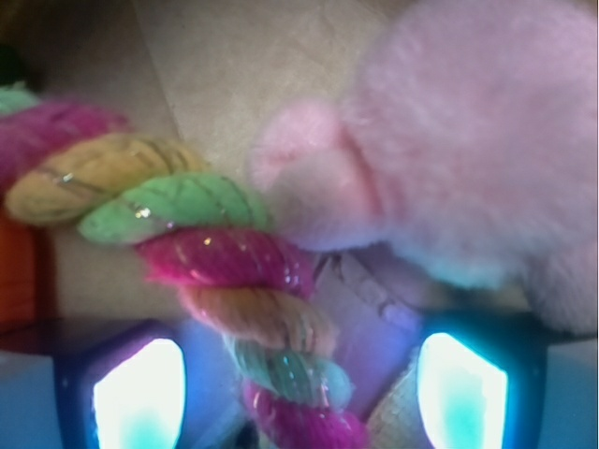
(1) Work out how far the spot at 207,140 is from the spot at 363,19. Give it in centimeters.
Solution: Roughly 5 cm.
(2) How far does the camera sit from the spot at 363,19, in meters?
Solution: Looks like 0.07 m.
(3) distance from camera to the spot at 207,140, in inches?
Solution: Roughly 3 in from the viewpoint.
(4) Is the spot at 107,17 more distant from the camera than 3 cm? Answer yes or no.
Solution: yes
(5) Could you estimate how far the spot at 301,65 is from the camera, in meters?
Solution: Estimated at 0.07 m.
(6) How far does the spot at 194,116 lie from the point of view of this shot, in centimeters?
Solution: 7 cm from the camera.
